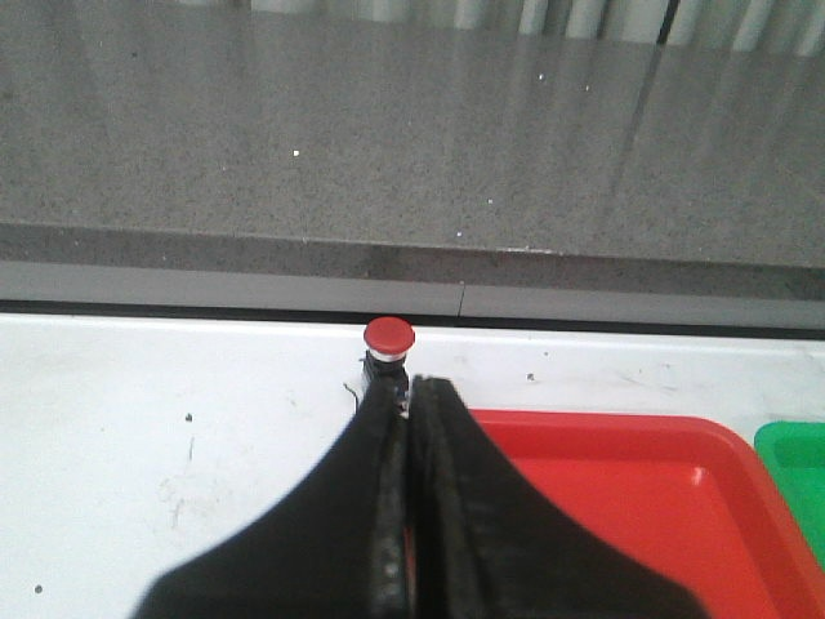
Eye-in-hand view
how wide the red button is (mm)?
33 mm.
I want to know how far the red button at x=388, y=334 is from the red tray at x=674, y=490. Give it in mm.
244 mm.
